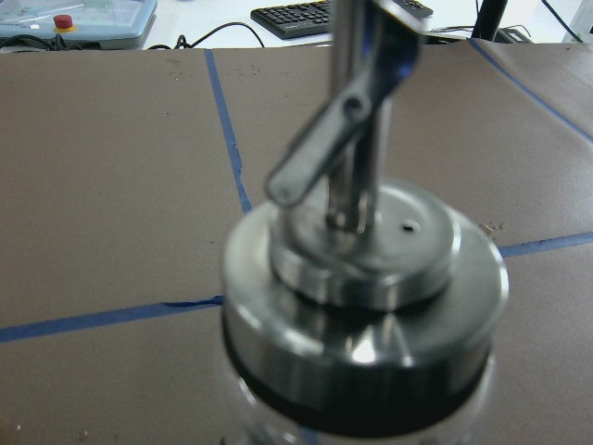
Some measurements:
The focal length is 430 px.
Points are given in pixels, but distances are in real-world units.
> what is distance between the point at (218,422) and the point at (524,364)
about 18.9 cm
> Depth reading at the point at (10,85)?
about 45.3 cm
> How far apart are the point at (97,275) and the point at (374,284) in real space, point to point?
about 22.2 cm
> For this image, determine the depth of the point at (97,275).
about 28.6 cm
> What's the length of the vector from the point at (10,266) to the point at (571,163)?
about 51.1 cm
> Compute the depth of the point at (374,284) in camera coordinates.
about 13.0 cm
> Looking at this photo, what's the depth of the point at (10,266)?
about 28.5 cm
